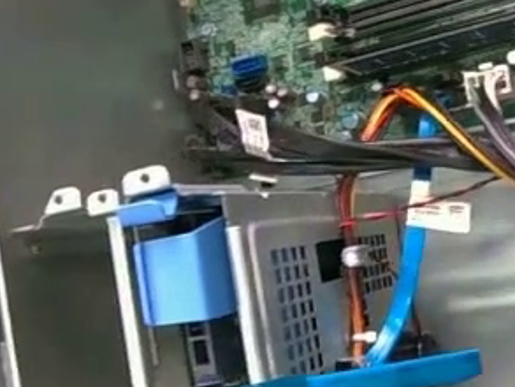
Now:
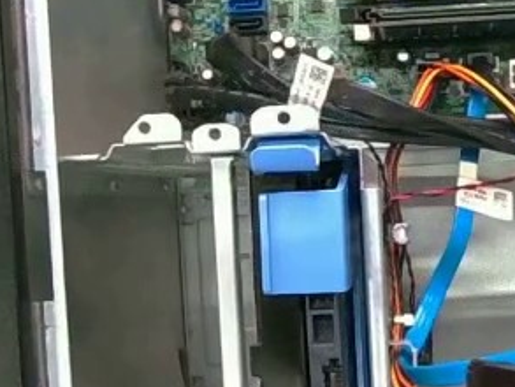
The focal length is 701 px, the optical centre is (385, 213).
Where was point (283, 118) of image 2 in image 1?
[145, 178]
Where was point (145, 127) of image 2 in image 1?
[58, 199]
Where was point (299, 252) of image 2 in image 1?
[168, 289]
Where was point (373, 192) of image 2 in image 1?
[233, 230]
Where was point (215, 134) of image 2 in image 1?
[102, 198]
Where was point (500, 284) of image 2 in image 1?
[514, 292]
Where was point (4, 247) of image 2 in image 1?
out of view
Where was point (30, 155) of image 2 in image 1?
out of view
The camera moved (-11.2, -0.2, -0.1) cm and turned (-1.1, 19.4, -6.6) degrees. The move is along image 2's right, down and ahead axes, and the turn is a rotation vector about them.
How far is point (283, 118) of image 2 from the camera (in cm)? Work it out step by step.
In image 1: (145, 178)
Lens distortion: small
Without the rotation = (145, 178) rotated by (1.1, -19.4, 6.6) degrees = (-160, 107)
Shift in x = -160 − 283 = -443 px
Pixels from centre = -160 − 385 = -545 px
Depth = (focal length × move right − pixels from centre × move ahead) / shift = (701 × (-11.2) − (-545) × (-0.1)) / (-443) = (-7851.2 − 54.5) / (-443) = -7905.7 / (-443) = 17.8 cm
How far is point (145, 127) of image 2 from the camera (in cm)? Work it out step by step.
In image 1: (58, 199)
Lens distortion: small
Without the rotation = (58, 199) rotated by (1.1, -19.4, 6.6) degrees = (-295, 116)
Shift in x = -295 − 145 = -440 px
Pixels from centre = -295 − 385 = -680 px
Depth = (focal length × move right − pixels from centre × move ahead) / shift = (701 × (-11.2) − (-680) × (-0.1)) / (-440) = (-7851.2 − 68) / (-440) = -7919.2 / (-440) = 18.0 cm
